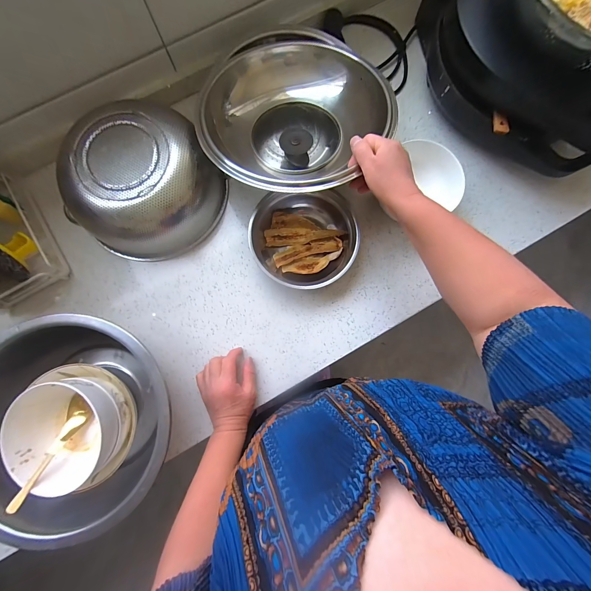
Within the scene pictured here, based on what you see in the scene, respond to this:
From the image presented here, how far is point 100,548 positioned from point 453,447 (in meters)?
1.829

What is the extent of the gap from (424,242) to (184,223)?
1.294ft

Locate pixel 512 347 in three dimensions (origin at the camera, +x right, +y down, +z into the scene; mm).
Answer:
(207, 49, 260)

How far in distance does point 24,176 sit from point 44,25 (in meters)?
0.306

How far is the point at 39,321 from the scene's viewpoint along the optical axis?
1.282 feet

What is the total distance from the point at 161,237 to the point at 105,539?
162.8cm

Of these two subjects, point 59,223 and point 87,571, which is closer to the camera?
point 59,223

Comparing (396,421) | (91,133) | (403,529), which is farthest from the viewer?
(91,133)

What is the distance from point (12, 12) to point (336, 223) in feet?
2.309

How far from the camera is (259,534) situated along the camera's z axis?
19.7 cm

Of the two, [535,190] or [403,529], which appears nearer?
[403,529]

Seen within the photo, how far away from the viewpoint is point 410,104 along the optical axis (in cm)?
55.2

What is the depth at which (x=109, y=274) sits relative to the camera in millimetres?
495

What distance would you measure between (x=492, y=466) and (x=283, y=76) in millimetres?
550

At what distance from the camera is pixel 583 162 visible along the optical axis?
0.459 meters

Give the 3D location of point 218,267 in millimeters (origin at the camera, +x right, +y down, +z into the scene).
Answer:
(-142, -51, 503)

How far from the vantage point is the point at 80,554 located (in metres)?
1.228

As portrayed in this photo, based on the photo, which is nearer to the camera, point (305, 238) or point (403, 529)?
point (403, 529)

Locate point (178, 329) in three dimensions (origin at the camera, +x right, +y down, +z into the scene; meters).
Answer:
(-0.209, 0.061, 0.486)

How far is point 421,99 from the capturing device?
549 millimetres

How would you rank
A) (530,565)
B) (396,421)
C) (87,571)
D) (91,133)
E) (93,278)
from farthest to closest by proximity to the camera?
1. (87,571)
2. (93,278)
3. (91,133)
4. (396,421)
5. (530,565)

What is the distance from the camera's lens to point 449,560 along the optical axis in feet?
0.470

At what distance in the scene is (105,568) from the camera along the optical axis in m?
1.256
